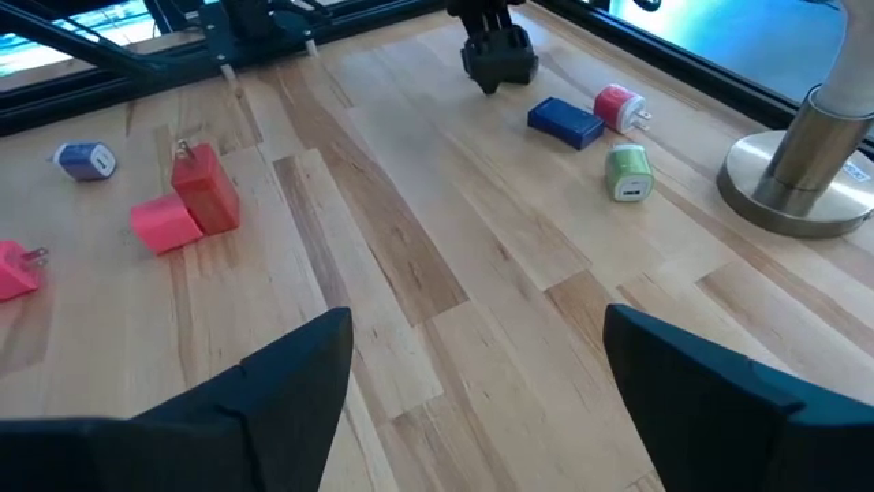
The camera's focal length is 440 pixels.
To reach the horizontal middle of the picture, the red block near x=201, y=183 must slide right.
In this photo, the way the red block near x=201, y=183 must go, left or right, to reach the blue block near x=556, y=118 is right.
